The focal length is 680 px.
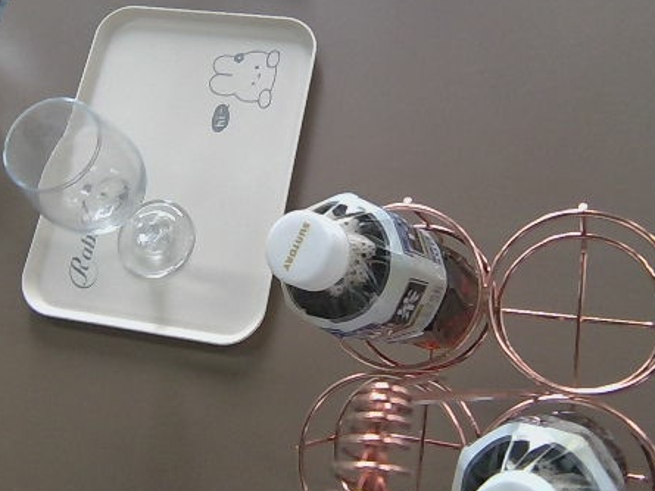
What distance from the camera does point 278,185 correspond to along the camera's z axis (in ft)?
1.965

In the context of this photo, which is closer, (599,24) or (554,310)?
(554,310)

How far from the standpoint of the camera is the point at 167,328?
1.871ft

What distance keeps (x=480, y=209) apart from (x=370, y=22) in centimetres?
20.9

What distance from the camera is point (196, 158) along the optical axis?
2.020 ft

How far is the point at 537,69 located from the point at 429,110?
0.102 meters

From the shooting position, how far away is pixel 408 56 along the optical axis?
0.624 meters

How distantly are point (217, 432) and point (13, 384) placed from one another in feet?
0.598

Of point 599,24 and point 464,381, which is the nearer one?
point 464,381

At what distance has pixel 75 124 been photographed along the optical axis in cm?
42.9

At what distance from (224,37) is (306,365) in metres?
0.322

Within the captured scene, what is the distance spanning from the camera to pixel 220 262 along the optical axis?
58.5 cm

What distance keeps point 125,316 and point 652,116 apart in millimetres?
477

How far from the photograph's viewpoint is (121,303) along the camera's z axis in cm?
58.3

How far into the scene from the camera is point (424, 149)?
597mm

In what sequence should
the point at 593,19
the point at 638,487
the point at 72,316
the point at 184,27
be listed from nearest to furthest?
the point at 638,487 → the point at 72,316 → the point at 593,19 → the point at 184,27

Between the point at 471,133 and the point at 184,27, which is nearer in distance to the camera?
the point at 471,133

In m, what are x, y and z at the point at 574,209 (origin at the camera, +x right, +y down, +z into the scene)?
(0.203, -0.030, 0.570)

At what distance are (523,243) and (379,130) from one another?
157 mm

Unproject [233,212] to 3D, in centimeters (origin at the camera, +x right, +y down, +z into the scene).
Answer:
(-8.3, -2.9, 59.7)

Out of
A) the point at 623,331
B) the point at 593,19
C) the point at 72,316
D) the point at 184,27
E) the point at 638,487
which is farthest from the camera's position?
the point at 184,27

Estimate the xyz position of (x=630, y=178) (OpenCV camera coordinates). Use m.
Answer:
(0.249, -0.055, 0.573)

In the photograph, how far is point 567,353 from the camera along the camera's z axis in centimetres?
53.9
